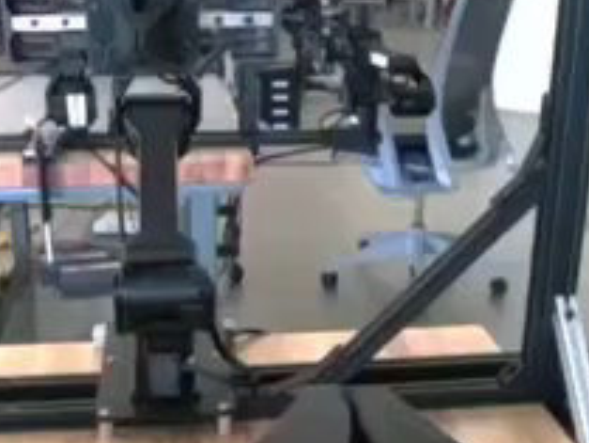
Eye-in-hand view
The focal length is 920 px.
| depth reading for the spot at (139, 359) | 82cm |
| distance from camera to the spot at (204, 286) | 79cm |
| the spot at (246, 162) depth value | 175cm |
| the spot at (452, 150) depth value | 252cm |
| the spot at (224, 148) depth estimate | 173cm |
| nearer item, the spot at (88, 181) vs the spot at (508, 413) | the spot at (508, 413) |
